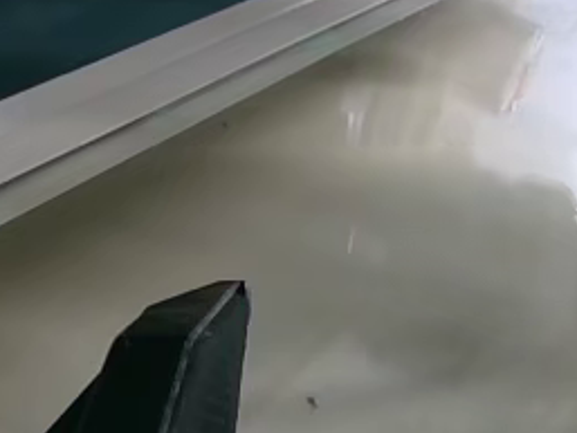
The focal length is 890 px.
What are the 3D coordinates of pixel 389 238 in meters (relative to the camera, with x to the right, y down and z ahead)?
(0.026, 0.006, 0.223)

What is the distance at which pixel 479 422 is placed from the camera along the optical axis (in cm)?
17.8

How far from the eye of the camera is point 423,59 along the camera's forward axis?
11.66 inches

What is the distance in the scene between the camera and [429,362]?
0.625 ft

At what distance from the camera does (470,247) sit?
0.730ft

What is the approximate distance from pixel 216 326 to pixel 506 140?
0.635 ft

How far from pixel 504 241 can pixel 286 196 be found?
5.8cm

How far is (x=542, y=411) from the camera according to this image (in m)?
0.181

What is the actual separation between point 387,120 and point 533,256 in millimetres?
67

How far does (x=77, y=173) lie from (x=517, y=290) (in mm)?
108

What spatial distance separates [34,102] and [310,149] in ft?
0.308

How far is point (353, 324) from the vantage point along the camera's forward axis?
0.651 ft

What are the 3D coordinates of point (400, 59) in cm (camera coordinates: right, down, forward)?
(3.8, -5.2, 29.5)

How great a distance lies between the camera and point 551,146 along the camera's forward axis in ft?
0.856

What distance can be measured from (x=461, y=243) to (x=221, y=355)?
14.5cm

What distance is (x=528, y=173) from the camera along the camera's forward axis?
250 millimetres

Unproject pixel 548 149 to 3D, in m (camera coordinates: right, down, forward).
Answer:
(0.078, -0.020, 0.261)

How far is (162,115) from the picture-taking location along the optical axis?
0.582ft
